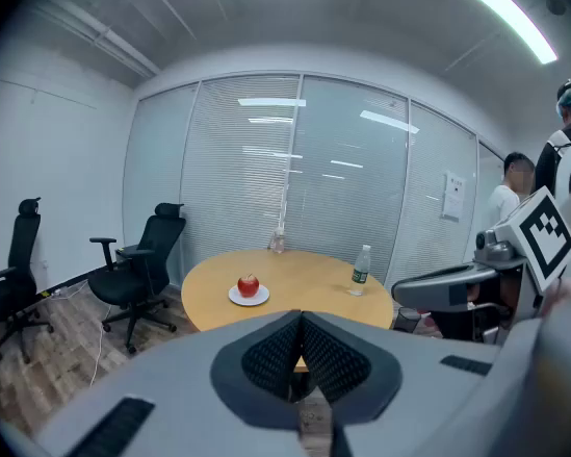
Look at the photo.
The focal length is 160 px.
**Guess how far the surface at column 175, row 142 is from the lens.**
5 feet

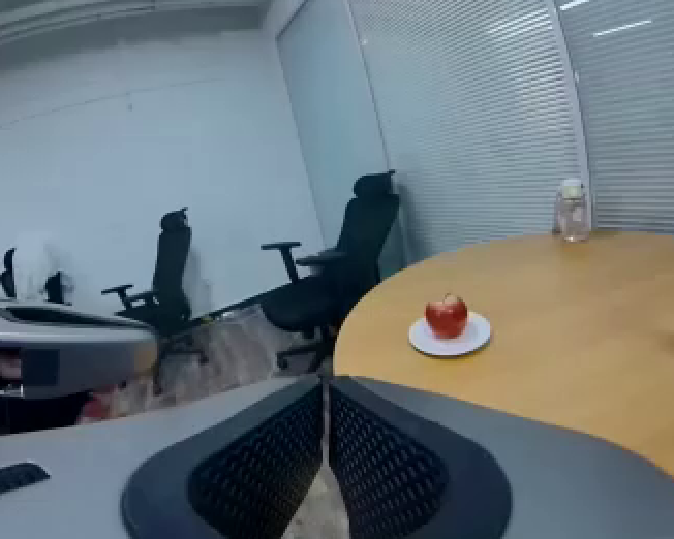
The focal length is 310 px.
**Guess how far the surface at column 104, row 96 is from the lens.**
6 feet

